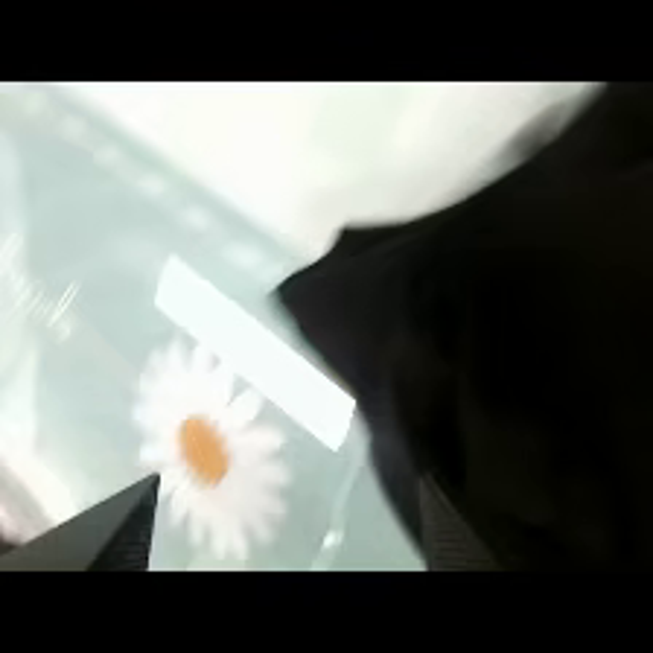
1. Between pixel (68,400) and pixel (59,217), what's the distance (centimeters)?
About 12.4 cm
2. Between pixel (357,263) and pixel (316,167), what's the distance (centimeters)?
About 4.2 cm
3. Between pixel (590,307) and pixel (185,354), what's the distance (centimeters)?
About 20.8 cm
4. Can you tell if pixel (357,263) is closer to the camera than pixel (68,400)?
Yes
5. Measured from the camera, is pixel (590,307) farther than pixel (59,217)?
No
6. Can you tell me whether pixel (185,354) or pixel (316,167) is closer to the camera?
Pixel (316,167)
